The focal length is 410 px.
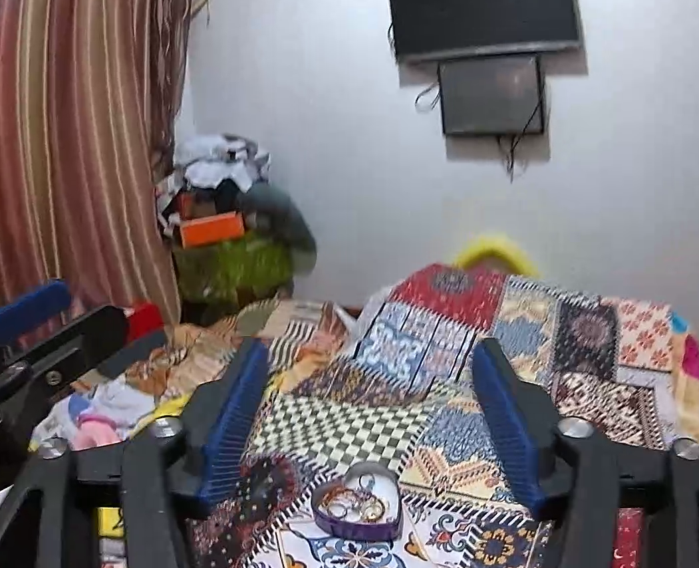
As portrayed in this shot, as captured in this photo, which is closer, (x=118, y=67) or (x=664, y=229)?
(x=664, y=229)

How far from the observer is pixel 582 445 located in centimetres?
6.9

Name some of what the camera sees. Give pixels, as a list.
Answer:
- striped curtains [12, 124]

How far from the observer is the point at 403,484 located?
1.490 feet

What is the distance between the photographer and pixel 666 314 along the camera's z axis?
2.339ft

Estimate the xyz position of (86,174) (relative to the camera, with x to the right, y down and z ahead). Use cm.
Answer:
(-128.2, -49.4, 163.8)

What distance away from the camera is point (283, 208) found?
6.104 feet

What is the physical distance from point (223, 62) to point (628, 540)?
246.5 cm

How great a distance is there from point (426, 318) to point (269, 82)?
1.58 m

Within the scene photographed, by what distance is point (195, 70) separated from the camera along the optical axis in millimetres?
2100

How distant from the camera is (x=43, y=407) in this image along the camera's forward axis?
0.319ft

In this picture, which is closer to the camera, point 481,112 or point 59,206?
point 481,112

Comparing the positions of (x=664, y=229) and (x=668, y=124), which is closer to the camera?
(x=668, y=124)

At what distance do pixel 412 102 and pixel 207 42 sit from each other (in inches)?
53.11

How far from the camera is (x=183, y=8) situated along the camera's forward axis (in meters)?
1.87

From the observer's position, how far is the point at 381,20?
1481 millimetres

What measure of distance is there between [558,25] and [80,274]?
7.482ft

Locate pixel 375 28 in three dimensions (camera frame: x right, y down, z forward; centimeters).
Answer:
(10.3, -108.2, 150.7)
